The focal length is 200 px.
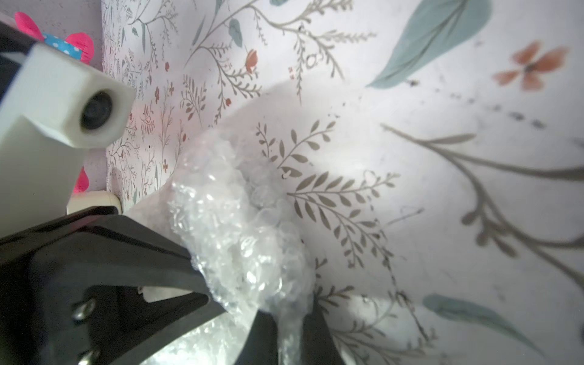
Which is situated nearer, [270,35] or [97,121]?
[97,121]

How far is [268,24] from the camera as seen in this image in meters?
0.112

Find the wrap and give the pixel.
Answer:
(240,228)

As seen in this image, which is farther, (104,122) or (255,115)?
(255,115)

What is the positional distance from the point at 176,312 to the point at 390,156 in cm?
11.9

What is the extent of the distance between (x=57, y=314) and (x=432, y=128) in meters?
0.147

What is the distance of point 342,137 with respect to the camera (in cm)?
8.5

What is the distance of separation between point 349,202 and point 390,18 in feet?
0.210

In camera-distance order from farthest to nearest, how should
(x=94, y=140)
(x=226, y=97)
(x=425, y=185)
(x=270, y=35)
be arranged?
1. (x=226, y=97)
2. (x=270, y=35)
3. (x=94, y=140)
4. (x=425, y=185)

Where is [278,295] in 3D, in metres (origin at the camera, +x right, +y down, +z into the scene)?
(-0.004, 0.043, 0.081)

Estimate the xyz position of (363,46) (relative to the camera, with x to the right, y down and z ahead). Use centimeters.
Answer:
(2.8, -4.7, 7.8)

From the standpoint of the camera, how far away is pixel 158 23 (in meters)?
0.227

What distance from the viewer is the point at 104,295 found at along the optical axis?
91 millimetres

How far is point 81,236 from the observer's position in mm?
81

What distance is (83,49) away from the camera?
0.436 m

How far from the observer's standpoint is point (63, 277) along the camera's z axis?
7.5 cm

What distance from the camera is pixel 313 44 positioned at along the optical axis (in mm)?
93

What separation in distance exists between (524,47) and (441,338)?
8.0 cm
